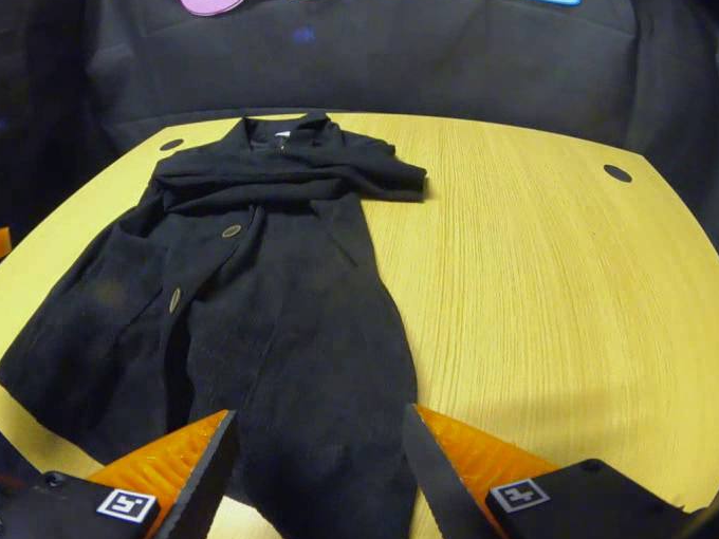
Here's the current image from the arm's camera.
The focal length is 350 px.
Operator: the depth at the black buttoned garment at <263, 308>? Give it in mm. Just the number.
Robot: 254
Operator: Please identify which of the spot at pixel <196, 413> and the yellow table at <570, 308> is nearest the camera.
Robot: spot at pixel <196, 413>
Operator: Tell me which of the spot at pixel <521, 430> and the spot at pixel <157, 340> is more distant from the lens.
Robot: spot at pixel <157, 340>
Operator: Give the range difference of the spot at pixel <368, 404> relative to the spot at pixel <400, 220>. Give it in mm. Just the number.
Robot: -148
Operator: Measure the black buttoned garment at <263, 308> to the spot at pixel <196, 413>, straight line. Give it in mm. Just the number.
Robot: 103
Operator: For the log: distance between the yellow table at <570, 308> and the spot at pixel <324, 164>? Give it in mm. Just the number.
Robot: 301
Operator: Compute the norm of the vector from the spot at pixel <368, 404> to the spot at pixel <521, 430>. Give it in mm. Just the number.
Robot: 102
